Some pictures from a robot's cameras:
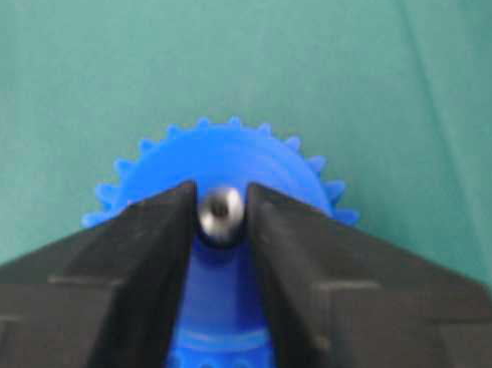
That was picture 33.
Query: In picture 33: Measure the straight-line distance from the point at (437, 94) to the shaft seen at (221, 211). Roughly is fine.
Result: Roughly 11 cm.
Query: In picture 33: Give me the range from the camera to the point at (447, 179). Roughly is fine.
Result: Roughly 23 cm.
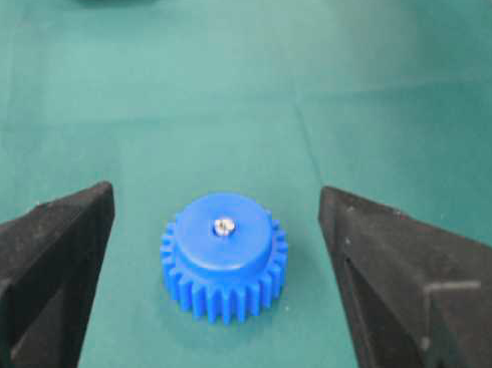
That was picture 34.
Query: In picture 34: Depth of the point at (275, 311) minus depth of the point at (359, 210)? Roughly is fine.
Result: Roughly 28 cm.
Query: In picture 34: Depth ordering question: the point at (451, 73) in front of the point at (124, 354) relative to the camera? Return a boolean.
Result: False
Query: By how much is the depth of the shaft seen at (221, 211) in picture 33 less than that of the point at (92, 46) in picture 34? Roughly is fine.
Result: 42 cm.
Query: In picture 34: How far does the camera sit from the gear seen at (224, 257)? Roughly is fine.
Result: Roughly 38 cm.
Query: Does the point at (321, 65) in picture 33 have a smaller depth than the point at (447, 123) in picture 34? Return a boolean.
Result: True
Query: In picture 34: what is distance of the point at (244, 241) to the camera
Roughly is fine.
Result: Roughly 39 cm.
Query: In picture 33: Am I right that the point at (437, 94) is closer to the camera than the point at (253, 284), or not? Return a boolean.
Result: False
